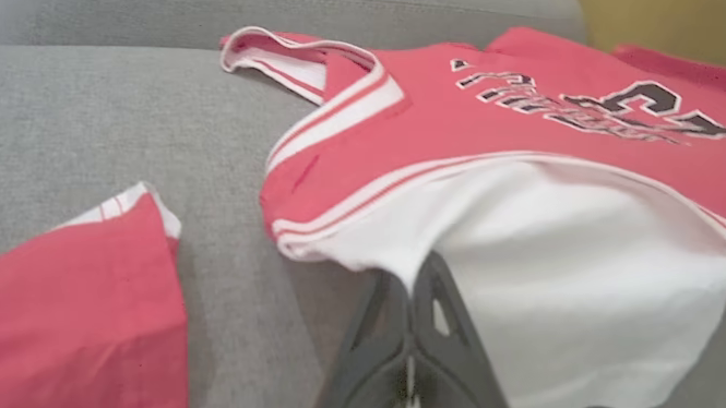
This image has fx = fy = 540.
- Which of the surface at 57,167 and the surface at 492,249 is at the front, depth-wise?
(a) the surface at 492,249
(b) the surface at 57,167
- (a)
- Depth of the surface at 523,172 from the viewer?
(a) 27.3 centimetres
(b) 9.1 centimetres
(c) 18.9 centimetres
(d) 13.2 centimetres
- (d)
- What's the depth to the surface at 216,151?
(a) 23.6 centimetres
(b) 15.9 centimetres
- (a)
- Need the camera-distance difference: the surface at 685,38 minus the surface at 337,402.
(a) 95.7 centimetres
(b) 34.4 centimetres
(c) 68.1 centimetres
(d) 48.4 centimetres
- (d)
